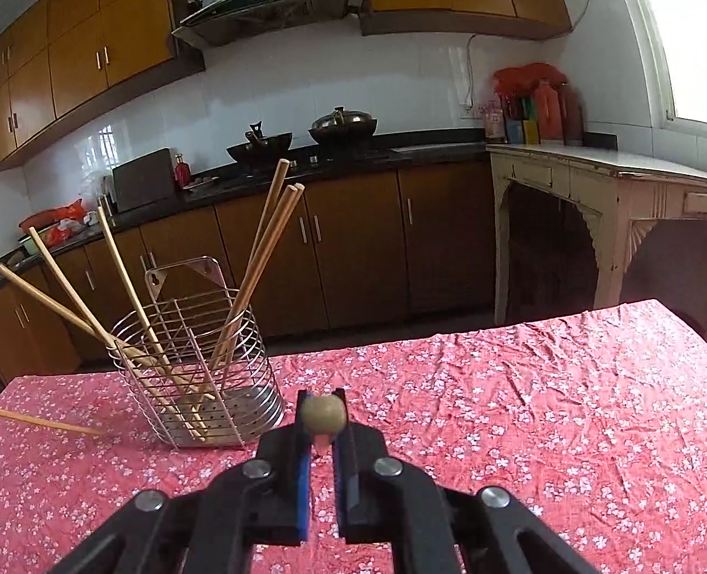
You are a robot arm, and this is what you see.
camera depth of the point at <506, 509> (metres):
0.06
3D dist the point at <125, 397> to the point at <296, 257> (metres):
1.07
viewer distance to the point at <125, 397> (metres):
0.37
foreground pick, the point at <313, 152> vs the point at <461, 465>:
point at <461, 465>
